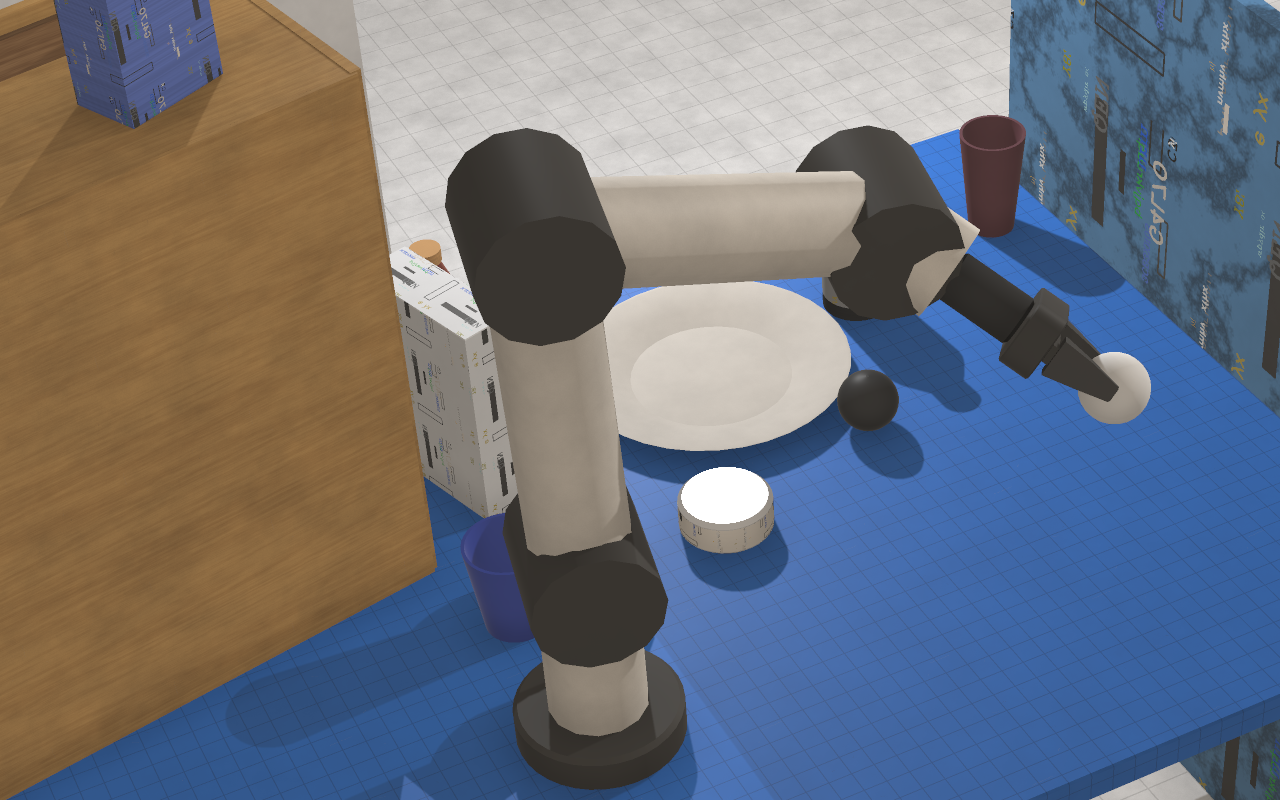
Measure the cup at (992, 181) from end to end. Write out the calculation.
Actual size ~ 12.2 cm
Edges: (992, 115), (992, 237)
Apparent size = 237 - 115 = 122 px
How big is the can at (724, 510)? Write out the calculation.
Actual size ~ 8.3 cm
Edges: (678, 510), (773, 510)
Apparent size = 773 - 678 = 95 px
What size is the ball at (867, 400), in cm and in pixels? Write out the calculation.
Actual size ~ 5.6 cm
Edges: (837, 400), (898, 400)
Apparent size = 898 - 837 = 61 px
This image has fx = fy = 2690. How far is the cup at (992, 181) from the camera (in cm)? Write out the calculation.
Distance from the camera = focal length * actual size / apparent size = 2690 * 12.2 / 122 = 269.0 cm
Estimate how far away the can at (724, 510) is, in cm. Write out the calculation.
Distance from the camera = focal length * actual size / apparent size = 2690 * 8.3 / 95 = 235.0 cm
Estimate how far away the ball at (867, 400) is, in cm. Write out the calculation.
Distance from the camera = focal length * actual size / apparent size = 2690 * 5.6 / 61 = 247.0 cm
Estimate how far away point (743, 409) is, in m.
2.515
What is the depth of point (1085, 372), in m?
2.066
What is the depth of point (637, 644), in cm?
207.5
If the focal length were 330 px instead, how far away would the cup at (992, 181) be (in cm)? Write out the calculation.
Distance from the camera = focal length * actual size / apparent size = 330 * 12.2 / 122 = 33.0 cm
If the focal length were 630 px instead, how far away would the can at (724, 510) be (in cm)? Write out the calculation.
Distance from the camera = focal length * actual size / apparent size = 630 * 8.3 / 95 = 55.0 cm
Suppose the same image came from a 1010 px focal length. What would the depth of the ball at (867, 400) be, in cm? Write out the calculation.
Distance from the camera = focal length * actual size / apparent size = 1010 * 5.6 / 61 = 92.7 cm
